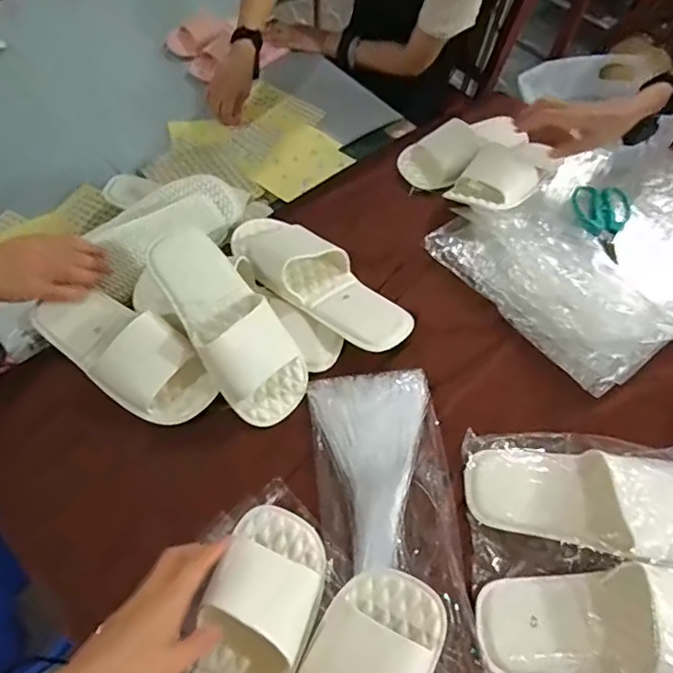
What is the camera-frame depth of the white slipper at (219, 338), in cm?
60.3
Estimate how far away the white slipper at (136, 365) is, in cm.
60.9
